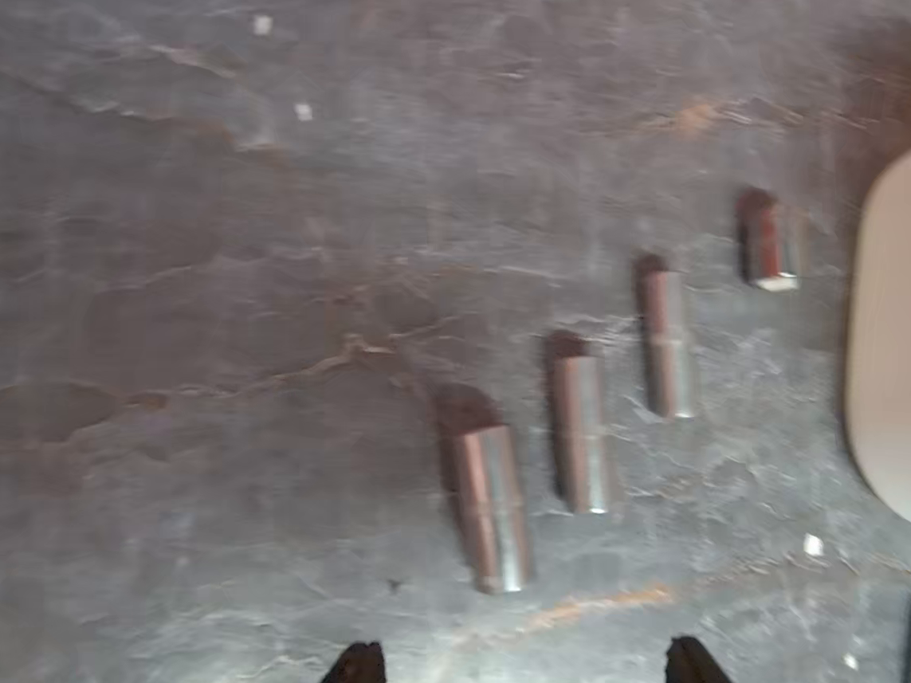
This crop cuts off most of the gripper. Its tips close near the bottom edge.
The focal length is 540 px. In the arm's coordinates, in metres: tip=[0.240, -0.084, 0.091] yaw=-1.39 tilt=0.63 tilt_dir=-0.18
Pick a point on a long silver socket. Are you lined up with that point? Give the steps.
Long silver socket: at (493, 527)
Going straight down, the gripper lands at: (459, 559)
Gap right in the picture ≈ 0.008 m
Gap up in the picture ≈ 0.012 m
Picture right, in the arm's axes = (cos(yaw), sin(yaw)) = (cos(-1.39), sin(-1.39)) = (0.180, -0.984)
Picture up, in the arm's axes = (-sin(yaw), cos(yaw)) = (0.984, 0.180)
Move = gap right × picture right + gap up × picture up = 0.008 × (0.180, -0.984) + 0.012 × (0.984, 0.180) = (0.013, -0.006) m
New position = tip + move = (0.240, -0.084) + (0.013, -0.006) = (0.253, -0.090) m
Length of the move = √(0.013² + (-0.006)²) = 0.014 m
Lined up (within 0.02 m)? 0.014 < 0.02, so yes
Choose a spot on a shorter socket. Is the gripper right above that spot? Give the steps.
Shorter socket: at (579, 380)
Going straight down, the gripper lands at: (459, 559)
Gap right in the picture ≈ 0.037 m
Gap up in the picture ≈ 0.054 m
Picture right, in the arm's axes = (cos(yaw), sin(yaw)) = (cos(-1.39), sin(-1.39)) = (0.180, -0.984)
Picture up, in the arm's axes = (-sin(yaw), cos(yaw)) = (0.984, 0.180)
Move = gap right × picture right + gap up × picture up = 0.037 × (0.180, -0.984) + 0.054 × (0.984, 0.180) = (0.060, -0.027) m
New position = tip + move = (0.240, -0.084) + (0.060, -0.027) = (0.300, -0.111) m
Length of the move = √(0.060² + (-0.027)²) = 0.066 m
Lined up (within 0.02 m)? 0.066 ≥ 0.02, so no
